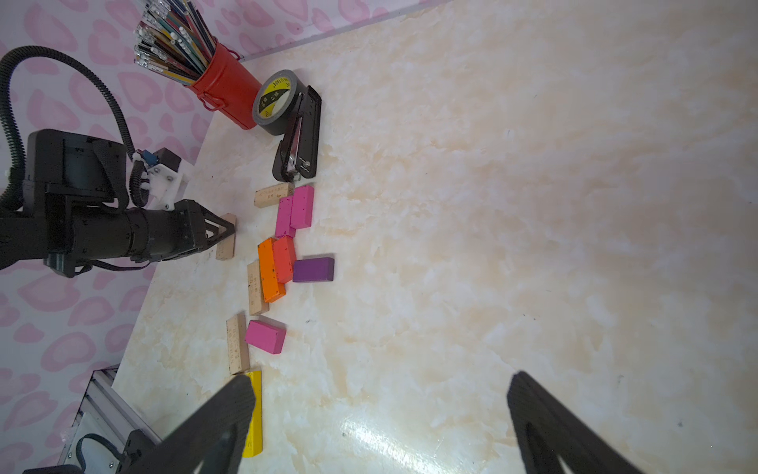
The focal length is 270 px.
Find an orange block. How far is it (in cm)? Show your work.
Position in the image: (274, 292)
Edge pixels: (263, 241), (275, 300)
Span in the image = sqrt((275 - 263)^2 + (300 - 241)^2) = 60 px
Physical span: about 9.0 cm
Distance = focal length * physical span / span in the image = 270 * 9.0 / 60 = 40.5 cm
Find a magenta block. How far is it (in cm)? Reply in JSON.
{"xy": [264, 336], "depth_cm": 36.5}
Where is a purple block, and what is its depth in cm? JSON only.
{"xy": [312, 269], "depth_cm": 36.1}
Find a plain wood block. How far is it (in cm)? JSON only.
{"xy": [269, 194], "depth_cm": 43.8}
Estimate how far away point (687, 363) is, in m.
0.199
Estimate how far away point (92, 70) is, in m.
0.509
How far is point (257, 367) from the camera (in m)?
0.375
